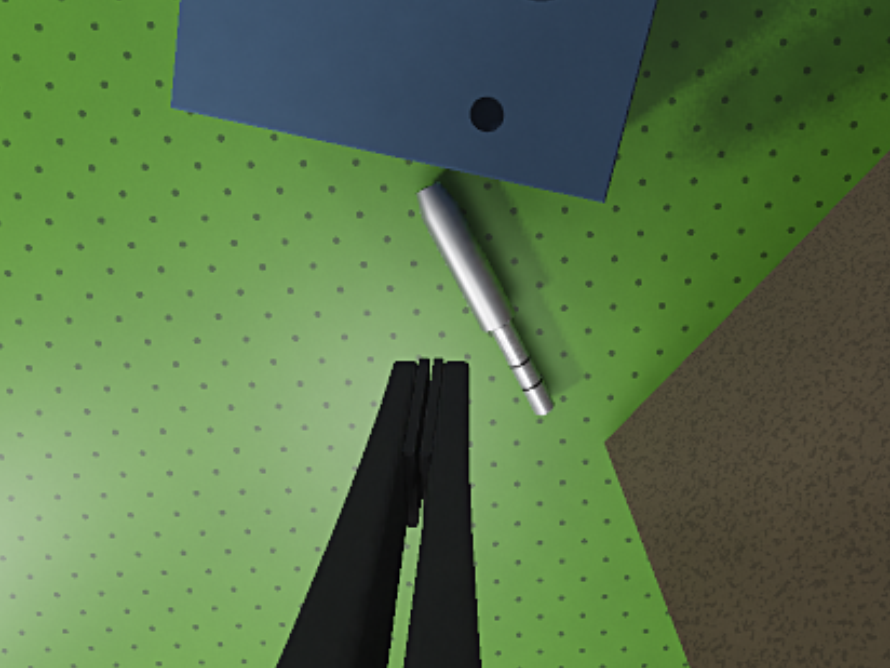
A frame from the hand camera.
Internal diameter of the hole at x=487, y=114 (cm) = 0.6
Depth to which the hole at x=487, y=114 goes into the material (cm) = 0.6
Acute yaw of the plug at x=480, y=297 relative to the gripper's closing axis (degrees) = 63
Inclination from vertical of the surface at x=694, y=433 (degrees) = 0
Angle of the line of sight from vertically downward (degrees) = 19
